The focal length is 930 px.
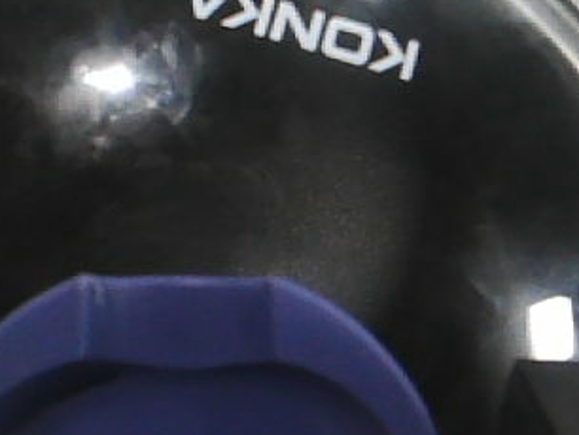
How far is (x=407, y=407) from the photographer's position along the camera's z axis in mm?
103

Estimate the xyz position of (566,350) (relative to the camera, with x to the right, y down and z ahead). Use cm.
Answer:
(4.2, 2.1, 14.8)

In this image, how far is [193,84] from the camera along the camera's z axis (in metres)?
0.14

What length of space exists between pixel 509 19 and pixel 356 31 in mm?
23

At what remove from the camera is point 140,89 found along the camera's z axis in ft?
0.45

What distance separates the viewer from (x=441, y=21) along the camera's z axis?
13.9cm

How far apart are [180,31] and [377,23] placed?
2.9 centimetres

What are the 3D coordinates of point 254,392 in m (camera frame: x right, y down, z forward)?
(-0.004, 0.019, 0.103)

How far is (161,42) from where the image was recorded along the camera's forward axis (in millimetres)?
136

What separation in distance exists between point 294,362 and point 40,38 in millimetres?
68

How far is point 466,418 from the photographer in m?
0.15

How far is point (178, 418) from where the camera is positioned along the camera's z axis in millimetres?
102

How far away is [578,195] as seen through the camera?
145 mm

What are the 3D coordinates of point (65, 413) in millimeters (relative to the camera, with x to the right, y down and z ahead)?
(-25, 22, 101)

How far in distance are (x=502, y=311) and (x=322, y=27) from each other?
0.05 metres

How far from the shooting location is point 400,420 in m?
0.10

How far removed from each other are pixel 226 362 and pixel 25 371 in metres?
0.02

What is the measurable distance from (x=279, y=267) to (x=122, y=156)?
29mm
